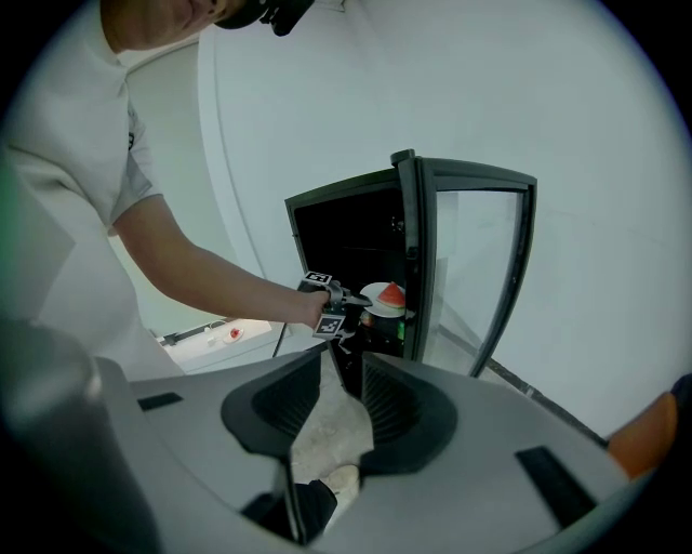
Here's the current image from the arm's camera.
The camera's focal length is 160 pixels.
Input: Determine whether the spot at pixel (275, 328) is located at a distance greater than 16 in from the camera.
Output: yep
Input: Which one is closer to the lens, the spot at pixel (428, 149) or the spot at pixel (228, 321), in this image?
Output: Between the spot at pixel (428, 149) and the spot at pixel (228, 321), the one that comes first in depth is the spot at pixel (428, 149).
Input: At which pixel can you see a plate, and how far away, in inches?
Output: (378, 303), 17.7 in
